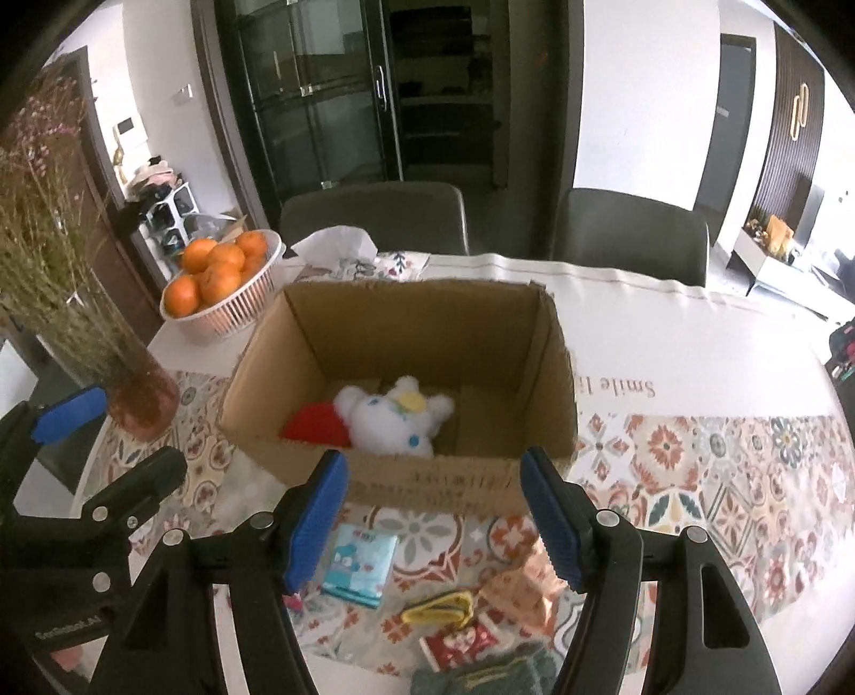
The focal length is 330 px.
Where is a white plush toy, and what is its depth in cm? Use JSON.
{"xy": [402, 421], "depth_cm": 27.2}
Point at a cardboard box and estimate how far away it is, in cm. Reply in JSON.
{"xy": [482, 344], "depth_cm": 30.4}
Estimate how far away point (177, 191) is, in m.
1.129
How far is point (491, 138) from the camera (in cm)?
123.3
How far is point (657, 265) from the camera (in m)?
0.524
